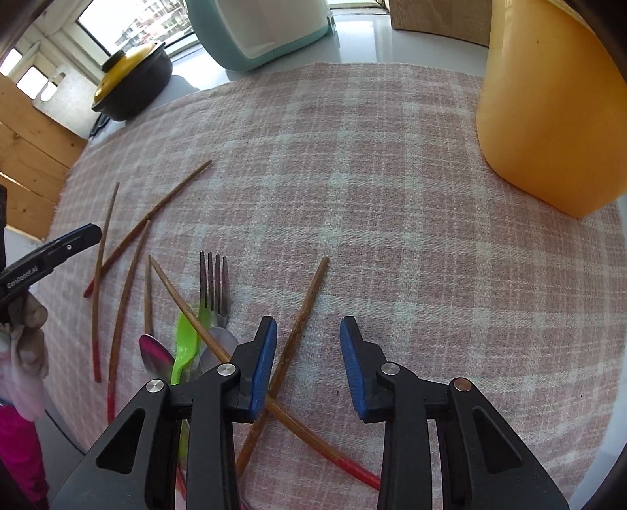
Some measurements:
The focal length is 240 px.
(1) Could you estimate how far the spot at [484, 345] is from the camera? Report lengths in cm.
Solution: 10.5 cm.
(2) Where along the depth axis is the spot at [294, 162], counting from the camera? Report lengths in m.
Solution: 0.163 m.
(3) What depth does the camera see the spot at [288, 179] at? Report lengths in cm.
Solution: 16.0 cm.
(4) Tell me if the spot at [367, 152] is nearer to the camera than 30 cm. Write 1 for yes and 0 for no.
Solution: 1
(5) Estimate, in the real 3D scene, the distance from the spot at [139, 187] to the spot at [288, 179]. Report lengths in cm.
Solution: 17.7 cm.
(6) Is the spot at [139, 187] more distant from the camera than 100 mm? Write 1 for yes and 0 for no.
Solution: 1
